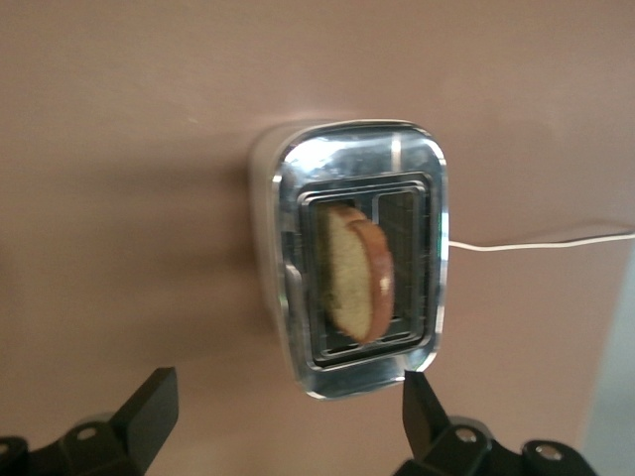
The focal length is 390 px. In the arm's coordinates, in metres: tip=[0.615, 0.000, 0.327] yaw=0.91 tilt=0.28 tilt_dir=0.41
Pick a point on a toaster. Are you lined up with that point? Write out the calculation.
Toaster: pixel (361, 160)
Going straight down, the gripper lands at: (242, 224)
Error right in the image ≈ 0.085 m
Error up in the image ≈ 0.083 m
Image right, in the arm's axes = (cos(yaw), sin(yaw)) = (cos(0.91), sin(0.91)) = (0.614, 0.790)
Image up, in the arm's axes = (-sin(yaw), cos(yaw)) = (-0.790, 0.614)
Move = error right × image right + error up × image up = 0.085 × (0.614, 0.790) + 0.083 × (-0.790, 0.614) = (-0.013, 0.118) m
Goal = tip + move = (0.615, 0.000) + (-0.013, 0.118) = (0.602, 0.118) m
Length of the move = √((-0.013)² + 0.118²) = 0.119 m
Lined up (within 0.02 m)? 0.119 ≥ 0.02, so no
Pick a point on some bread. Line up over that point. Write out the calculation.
Bread: pixel (355, 273)
Going straight down, the gripper lands at: (242, 224)
Error right in the image ≈ 0.070 m
Error up in the image ≈ 0.003 m
Image right, in the arm's axes = (cos(yaw), sin(yaw)) = (cos(0.91), sin(0.91)) = (0.614, 0.790)
Image up, in the arm's axes = (-sin(yaw), cos(yaw)) = (-0.790, 0.614)
Move = error right × image right + error up × image up = 0.070 × (0.614, 0.790) + 0.003 × (-0.790, 0.614) = (0.041, 0.057) m
Goal = tip + move = (0.615, 0.000) + (0.041, 0.057) = (0.656, 0.057) m
Length of the move = √(0.041² + 0.057²) = 0.070 m
Lined up already (within 0.02 m)? 0.070 ≥ 0.02, so no
